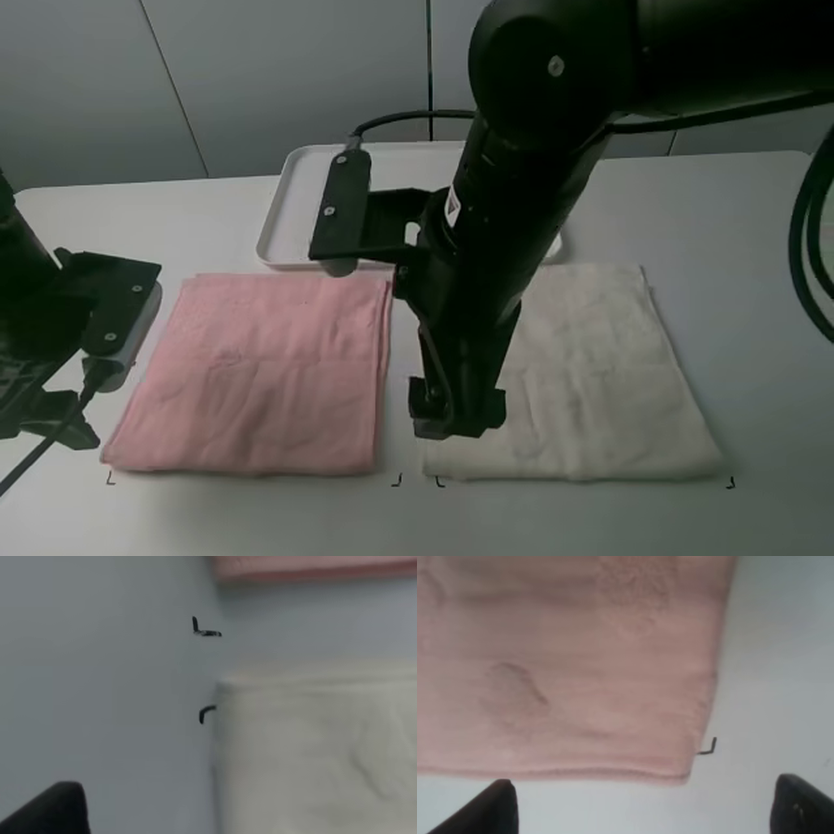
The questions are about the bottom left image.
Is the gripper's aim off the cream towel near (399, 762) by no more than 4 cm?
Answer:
No.
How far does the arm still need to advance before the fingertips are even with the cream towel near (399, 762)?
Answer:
About 10.6 cm.
